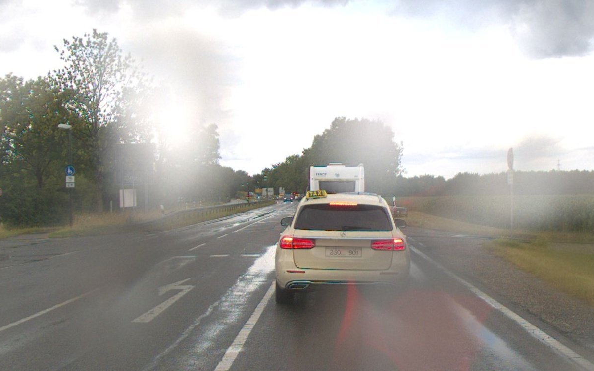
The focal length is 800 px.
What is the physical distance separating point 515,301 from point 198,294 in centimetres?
476

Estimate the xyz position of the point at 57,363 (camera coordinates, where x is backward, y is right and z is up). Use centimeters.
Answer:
(-734, -216, -153)

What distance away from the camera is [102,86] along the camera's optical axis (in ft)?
180

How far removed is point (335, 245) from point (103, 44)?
147ft

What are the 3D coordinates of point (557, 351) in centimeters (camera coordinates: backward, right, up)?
(-776, 257, -156)

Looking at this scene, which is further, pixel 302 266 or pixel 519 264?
pixel 519 264

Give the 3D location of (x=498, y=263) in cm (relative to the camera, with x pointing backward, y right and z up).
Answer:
(-1840, 470, -174)

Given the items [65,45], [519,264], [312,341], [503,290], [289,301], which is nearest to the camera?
[312,341]

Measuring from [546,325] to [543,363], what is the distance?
2155 millimetres

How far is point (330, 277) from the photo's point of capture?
9.92 metres

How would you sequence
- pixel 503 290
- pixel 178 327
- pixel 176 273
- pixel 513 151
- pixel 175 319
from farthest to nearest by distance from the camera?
pixel 513 151
pixel 176 273
pixel 503 290
pixel 175 319
pixel 178 327

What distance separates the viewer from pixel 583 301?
476 inches

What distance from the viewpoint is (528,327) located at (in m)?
9.06

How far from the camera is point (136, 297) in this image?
1203 cm

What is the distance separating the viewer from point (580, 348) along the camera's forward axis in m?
7.79

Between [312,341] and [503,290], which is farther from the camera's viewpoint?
[503,290]

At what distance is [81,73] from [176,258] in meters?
39.1

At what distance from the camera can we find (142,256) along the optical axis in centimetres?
2064

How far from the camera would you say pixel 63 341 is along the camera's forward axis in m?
8.37

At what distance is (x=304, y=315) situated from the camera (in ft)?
32.5

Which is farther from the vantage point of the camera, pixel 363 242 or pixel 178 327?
pixel 363 242

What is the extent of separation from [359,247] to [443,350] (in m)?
2.44

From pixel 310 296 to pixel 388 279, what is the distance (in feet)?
3.25
